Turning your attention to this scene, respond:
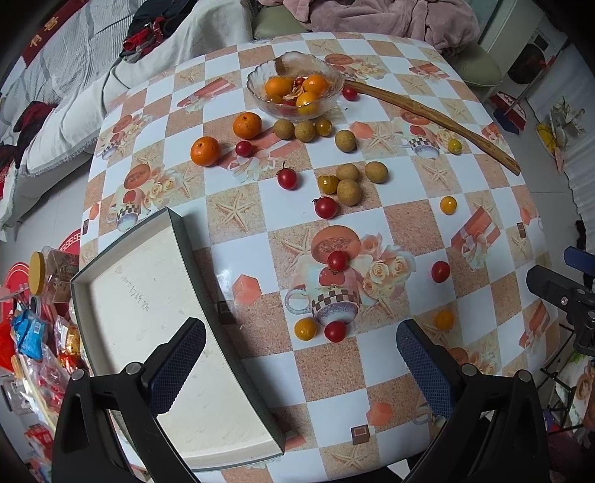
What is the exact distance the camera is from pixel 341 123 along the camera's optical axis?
26.8 cm

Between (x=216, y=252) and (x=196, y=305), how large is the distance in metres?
0.06

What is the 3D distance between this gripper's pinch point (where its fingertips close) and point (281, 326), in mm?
103

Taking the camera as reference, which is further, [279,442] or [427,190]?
[427,190]

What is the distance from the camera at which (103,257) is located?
216 millimetres

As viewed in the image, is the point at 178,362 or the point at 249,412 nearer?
the point at 178,362

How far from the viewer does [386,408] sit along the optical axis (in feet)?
0.66

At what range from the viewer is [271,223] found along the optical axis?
0.24 m

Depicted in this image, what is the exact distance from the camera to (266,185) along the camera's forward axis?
253 mm

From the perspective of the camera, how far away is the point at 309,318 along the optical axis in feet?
0.74

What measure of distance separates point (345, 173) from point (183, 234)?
18.9cm

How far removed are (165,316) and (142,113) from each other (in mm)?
370

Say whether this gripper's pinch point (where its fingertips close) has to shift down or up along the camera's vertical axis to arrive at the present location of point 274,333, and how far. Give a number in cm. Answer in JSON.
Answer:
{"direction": "down", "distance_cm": 4.6}

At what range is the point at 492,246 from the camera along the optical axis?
0.23 metres

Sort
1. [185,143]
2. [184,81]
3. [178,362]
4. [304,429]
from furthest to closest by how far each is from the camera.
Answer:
[184,81] > [185,143] > [304,429] > [178,362]

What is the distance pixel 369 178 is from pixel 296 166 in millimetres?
85

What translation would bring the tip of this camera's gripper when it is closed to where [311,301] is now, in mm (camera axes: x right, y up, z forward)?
(12, -13, 97)

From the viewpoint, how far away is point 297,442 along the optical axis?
0.20 m

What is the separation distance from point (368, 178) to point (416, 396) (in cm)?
26.1

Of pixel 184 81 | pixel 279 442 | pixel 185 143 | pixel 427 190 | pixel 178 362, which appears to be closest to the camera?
pixel 178 362

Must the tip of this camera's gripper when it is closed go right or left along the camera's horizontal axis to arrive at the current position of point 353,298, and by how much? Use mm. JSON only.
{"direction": "right", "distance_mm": 56}

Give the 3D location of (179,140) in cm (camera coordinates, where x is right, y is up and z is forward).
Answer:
(-17.6, 16.5, 27.2)

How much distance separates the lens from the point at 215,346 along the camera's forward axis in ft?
0.71

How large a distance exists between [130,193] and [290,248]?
9.94 inches

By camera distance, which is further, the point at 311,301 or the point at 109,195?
the point at 109,195

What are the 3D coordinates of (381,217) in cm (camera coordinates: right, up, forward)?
(9.1, 4.1, 24.2)

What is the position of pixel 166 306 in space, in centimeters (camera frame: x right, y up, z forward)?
(-15.2, -6.0, 22.5)
